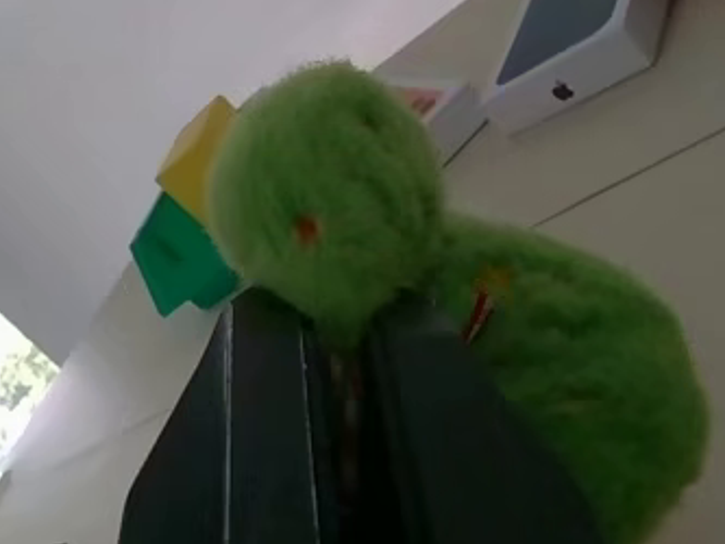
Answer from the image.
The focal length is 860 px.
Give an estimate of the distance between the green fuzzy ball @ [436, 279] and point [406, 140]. 1.6 centimetres
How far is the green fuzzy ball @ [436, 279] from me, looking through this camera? 9.7 centimetres
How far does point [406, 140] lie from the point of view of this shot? 9.1 centimetres
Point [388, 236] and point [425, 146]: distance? 1.4 centimetres
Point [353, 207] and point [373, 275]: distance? 0.7 centimetres
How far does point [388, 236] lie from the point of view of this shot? 8.6 centimetres
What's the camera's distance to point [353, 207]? 8.5 centimetres
